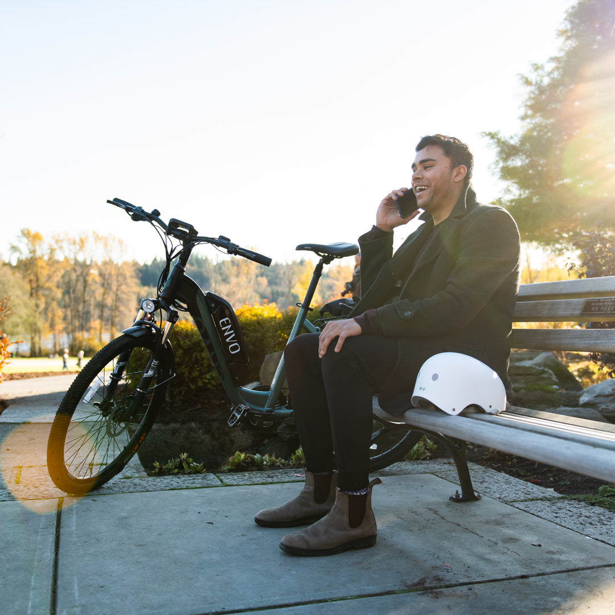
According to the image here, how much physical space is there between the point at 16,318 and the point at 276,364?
42.5 meters

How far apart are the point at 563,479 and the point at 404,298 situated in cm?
177

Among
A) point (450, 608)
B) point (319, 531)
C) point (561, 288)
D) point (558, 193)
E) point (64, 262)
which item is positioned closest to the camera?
point (450, 608)

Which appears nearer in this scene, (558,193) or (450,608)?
(450,608)

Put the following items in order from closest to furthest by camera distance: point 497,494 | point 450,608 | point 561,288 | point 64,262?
point 450,608
point 561,288
point 497,494
point 64,262

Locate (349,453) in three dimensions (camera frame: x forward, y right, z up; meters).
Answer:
(2.04, 0.15, -0.52)

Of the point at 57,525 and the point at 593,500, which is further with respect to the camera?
the point at 593,500

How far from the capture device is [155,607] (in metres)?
1.64

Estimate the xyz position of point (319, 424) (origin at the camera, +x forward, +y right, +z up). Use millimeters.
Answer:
(2338, 50, -479)

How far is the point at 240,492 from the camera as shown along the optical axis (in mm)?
2834

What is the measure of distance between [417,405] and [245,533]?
87cm

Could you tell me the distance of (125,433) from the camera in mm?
2957

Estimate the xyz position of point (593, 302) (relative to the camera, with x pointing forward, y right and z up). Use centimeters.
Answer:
(233, 117, 2)

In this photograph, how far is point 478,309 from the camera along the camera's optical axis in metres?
2.05

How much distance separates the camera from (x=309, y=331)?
3525mm

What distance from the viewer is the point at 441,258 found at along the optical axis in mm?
2229

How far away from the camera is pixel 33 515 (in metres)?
2.35

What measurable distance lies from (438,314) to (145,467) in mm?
2908

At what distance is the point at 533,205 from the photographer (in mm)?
17391

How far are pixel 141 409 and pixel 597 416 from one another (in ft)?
10.7

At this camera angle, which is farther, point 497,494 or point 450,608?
point 497,494

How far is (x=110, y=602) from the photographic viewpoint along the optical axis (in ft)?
5.46

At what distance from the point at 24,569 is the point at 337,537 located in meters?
1.04
